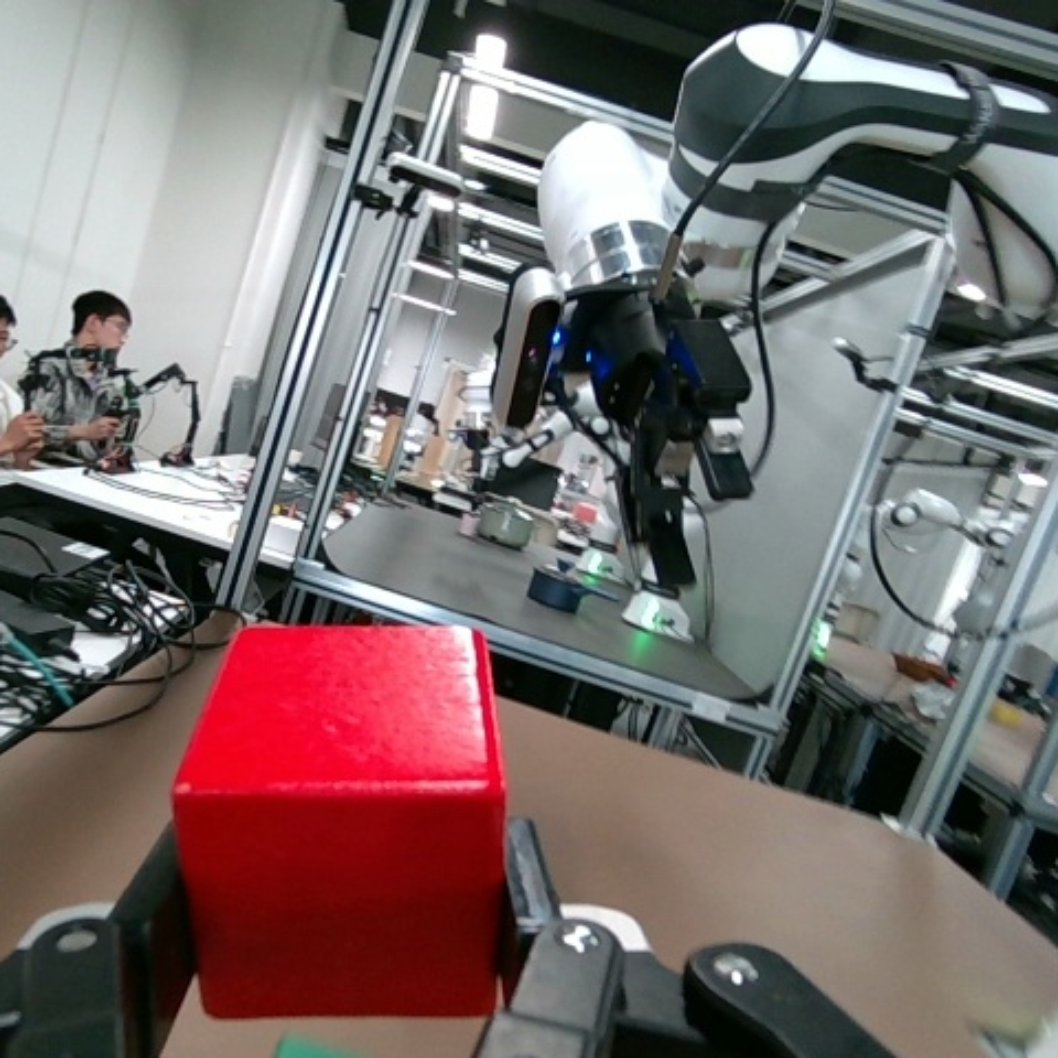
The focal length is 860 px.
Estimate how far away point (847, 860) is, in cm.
116.4
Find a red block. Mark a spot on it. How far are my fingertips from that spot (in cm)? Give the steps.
Where the fingertips would meet: at (350, 861), depth ≈ 16.4 cm
Red block: at (340, 781), depth ≈ 12.2 cm
Ahead = object depth - fingertip depth = 12.2 - 16.4 = -4.2 cm
Right of the fingertips ≈ 0.1 cm
Down from the fingertips ≈ -2.7 cm
Straight-line distance = sqrt(ahead^2 + right^2 + down^2) = sqrt((-4.2)^2 + 0.1^2 + (-2.7)^2) = 5.0 cm
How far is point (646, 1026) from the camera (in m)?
0.104
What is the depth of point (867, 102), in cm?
51.5
